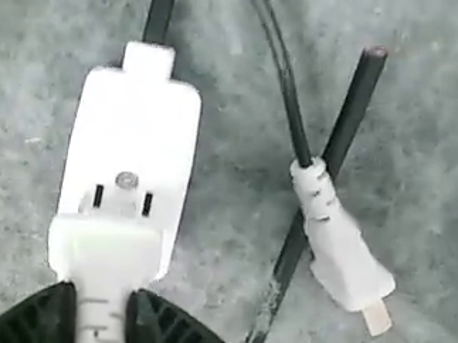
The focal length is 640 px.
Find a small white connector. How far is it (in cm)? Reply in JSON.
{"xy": [348, 270], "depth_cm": 16.1}
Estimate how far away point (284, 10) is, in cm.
16.1
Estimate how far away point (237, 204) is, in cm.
17.5
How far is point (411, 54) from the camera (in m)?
0.165
